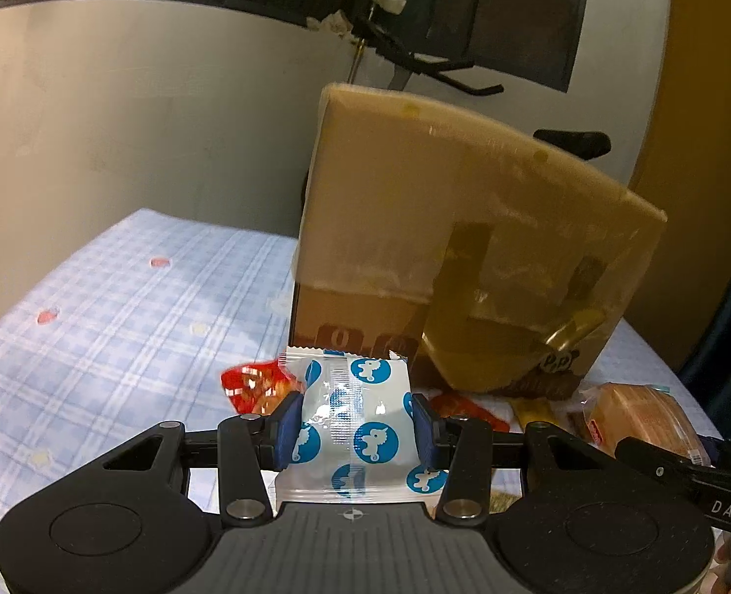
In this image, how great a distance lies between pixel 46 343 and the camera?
0.742 feet

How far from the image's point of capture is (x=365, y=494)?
12.4 centimetres

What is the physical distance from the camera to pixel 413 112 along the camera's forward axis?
0.194 meters

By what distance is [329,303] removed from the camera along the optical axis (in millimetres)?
258

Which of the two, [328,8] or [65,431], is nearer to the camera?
[65,431]

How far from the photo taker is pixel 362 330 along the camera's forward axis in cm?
27.0

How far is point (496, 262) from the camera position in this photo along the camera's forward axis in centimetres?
24.5

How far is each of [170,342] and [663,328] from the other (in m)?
0.875

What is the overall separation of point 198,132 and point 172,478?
1.166 m

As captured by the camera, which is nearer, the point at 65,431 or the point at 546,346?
the point at 65,431

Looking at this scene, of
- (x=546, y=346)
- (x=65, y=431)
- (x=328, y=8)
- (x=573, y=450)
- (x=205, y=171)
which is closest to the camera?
(x=573, y=450)

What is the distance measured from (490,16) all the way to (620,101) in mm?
642

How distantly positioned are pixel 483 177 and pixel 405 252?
7.1 centimetres

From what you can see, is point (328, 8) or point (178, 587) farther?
point (328, 8)

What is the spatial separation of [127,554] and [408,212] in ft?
0.719

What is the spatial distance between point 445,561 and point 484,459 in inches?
1.39

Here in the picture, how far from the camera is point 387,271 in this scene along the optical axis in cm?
24.6

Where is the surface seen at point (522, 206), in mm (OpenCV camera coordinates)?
(104, -60, 224)

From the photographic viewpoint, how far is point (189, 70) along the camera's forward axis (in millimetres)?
839

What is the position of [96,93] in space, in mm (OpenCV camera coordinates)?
(-680, -530, 643)

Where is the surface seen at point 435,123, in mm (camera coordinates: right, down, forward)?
(41, -102, 197)

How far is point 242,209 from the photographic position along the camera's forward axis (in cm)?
127.8

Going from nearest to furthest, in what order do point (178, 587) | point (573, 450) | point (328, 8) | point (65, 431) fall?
point (178, 587) < point (573, 450) < point (65, 431) < point (328, 8)
